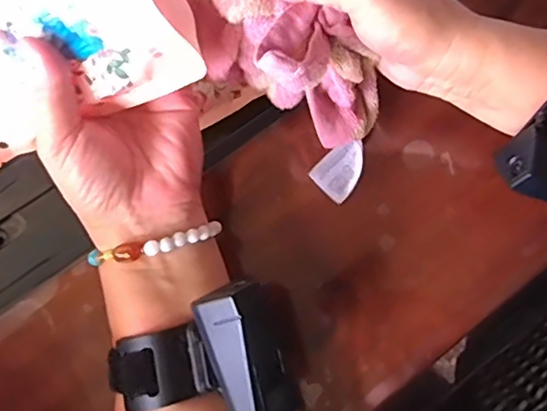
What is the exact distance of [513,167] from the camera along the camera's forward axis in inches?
11.00

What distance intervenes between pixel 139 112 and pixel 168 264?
8.9cm

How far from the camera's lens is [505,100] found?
293mm

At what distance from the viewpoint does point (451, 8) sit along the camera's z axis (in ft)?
0.890

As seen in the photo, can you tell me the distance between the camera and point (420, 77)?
0.296 meters

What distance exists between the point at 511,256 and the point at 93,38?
28.0 cm

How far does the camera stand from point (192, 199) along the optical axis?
317 mm

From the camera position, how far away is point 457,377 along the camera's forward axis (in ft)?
1.525

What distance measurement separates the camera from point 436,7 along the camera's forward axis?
26.6 centimetres

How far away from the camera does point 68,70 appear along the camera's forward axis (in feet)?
0.944

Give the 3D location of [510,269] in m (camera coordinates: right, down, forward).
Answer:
(0.155, 0.041, 0.347)

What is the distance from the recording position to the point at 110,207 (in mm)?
299

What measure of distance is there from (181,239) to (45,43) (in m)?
0.121

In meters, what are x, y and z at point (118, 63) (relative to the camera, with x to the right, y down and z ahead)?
(-0.078, -0.073, 0.284)

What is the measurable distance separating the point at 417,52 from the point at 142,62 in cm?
14.2

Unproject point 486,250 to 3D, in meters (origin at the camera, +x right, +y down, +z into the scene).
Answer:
(0.141, 0.029, 0.353)
